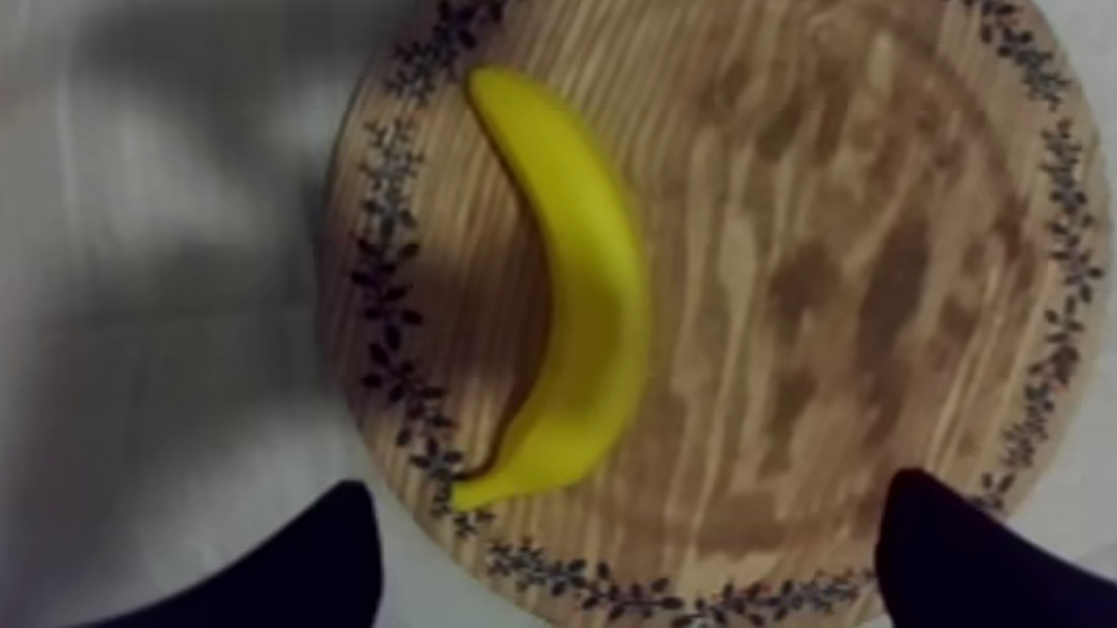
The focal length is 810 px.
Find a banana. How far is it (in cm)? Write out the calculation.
Pixel: (577, 412)
Edges: (549, 488), (563, 102)
Size in the image = √((563 − 549)² + (488 − 102)²) = 386 px
Physical size ≈ 15.2 cm
Depth = focal length × physical size ÷ size in the image = 810 × 15.2 ÷ 386 = 31.9 cm
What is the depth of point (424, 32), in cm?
29.7
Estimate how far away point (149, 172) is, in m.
0.288
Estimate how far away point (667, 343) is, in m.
0.336
